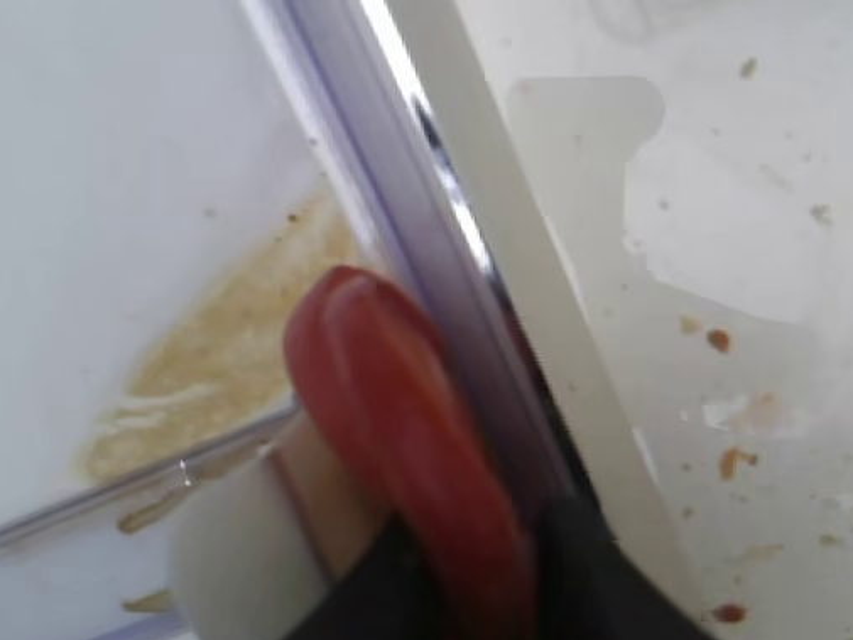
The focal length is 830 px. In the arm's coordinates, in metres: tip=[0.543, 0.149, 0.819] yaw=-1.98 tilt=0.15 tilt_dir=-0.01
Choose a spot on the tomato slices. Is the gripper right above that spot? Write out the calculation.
Tomato slices: at (407, 492)
Where the gripper would land: (493, 557)
Offset right in the image ~ -0.010 m
Offset up in the image ~ 0.014 m
Image right, in the arm's axes = (cos(yaw), sin(yaw)) = (cos(-1.98), sin(-1.98)) = (-0.398, -0.917)
Image up, in the arm's axes = (-sin(yaw), cos(yaw)) = (0.917, -0.398)
Move = offset right * image right + offset up * image up = -0.010 * (-0.398, -0.917) + 0.014 * (0.917, -0.398) = (0.017, 0.004) m
New position = tip + move = (0.543, 0.149) + (0.017, 0.004) = (0.560, 0.153) m
Length of the move = sqrt(0.017**2 + 0.004**2) = 0.017 m
Lined up (within 0.02 m)? 0.017 < 0.02, so yes
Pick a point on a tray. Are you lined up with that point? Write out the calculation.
Tray: at (502, 321)
Where the gripper would land: (493, 557)
Offset right in the image ~ 0.000 m
Offset up in the image ~ 0.028 m
Image right, in the arm's axes = (cos(yaw), sin(yaw)) = (cos(-1.98), sin(-1.98)) = (-0.398, -0.917)
Image up, in the arm's axes = (-sin(yaw), cos(yaw)) = (0.917, -0.398)
Move = offset right * image right + offset up * image up = 0.000 * (-0.398, -0.917) + 0.028 * (0.917, -0.398) = (0.026, -0.011) m
New position = tip + move = (0.543, 0.149) + (0.026, -0.011) = (0.569, 0.138) m
Length of the move = sqrt(0.026**2 + (-0.011)**2) = 0.028 m
Lined up (within 0.02 m)? 0.028 >= 0.02, so no
